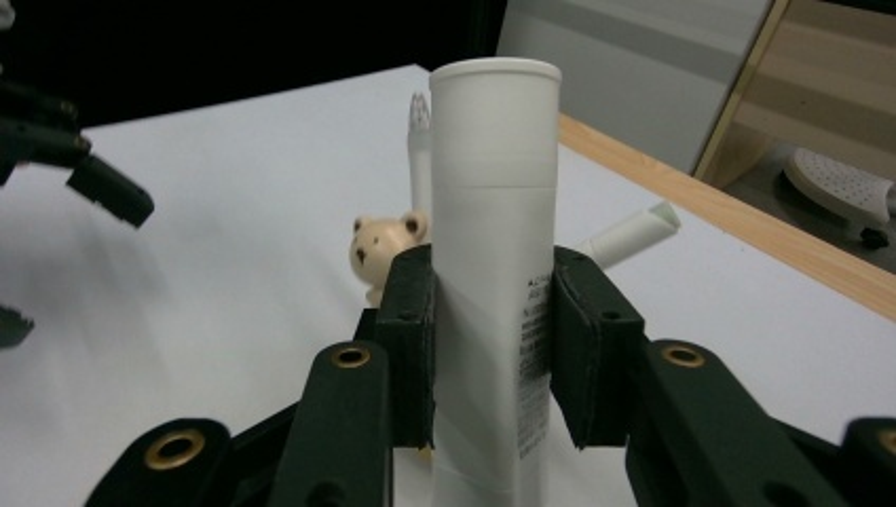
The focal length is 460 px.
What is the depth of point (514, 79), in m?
0.07
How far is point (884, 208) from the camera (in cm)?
135.4
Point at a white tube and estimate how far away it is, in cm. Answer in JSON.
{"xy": [495, 94], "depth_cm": 7.3}
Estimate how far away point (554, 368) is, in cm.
8.2
